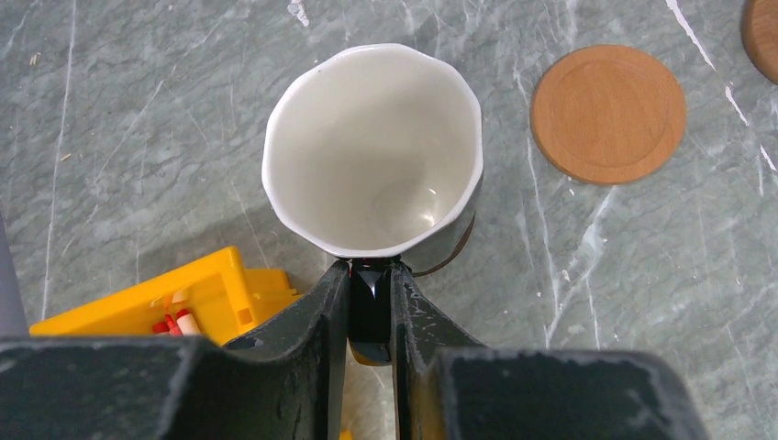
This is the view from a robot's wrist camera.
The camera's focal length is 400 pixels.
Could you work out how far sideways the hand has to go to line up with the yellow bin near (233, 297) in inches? left 2.7 inches
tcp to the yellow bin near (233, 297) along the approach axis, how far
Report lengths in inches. 0.4 inches
